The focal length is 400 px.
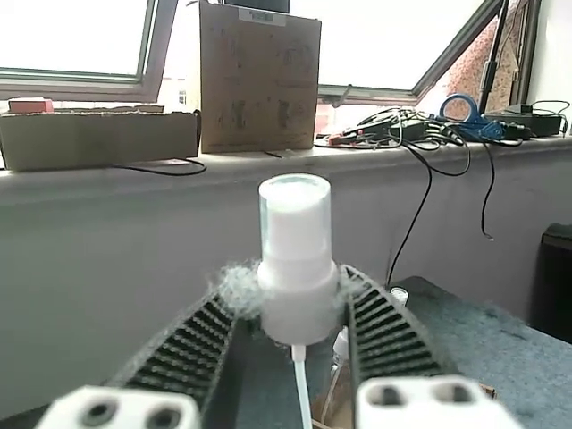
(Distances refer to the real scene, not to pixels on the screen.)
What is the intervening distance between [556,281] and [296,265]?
4.514ft

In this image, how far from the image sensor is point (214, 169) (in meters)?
0.485

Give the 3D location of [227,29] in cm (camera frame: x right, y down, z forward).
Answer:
(-7.6, -23.7, 51.9)

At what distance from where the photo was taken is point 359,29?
113.8 centimetres

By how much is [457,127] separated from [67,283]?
75.5cm

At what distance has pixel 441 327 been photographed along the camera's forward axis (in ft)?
2.107

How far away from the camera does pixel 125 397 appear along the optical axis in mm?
79

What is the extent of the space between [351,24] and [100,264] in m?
0.954

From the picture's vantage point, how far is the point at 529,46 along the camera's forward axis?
1254 millimetres

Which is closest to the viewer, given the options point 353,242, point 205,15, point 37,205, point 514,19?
point 37,205

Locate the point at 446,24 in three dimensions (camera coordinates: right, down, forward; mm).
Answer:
(492, -586, 1247)

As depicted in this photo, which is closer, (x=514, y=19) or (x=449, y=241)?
(x=449, y=241)

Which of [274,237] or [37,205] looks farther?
[37,205]

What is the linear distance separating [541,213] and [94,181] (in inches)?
45.13

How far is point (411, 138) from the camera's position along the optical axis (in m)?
0.761

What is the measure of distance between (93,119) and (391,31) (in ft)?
3.416

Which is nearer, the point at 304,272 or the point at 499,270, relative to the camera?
the point at 304,272

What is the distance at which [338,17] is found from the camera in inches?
42.47

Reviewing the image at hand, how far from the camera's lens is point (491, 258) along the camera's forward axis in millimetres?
1008

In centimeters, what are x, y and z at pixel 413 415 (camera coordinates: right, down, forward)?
(2.2, 3.6, 7.2)

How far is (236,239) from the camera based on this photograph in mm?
561

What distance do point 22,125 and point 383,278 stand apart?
627mm

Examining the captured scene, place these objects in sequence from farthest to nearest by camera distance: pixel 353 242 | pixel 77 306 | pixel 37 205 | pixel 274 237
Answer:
pixel 353 242 → pixel 77 306 → pixel 37 205 → pixel 274 237
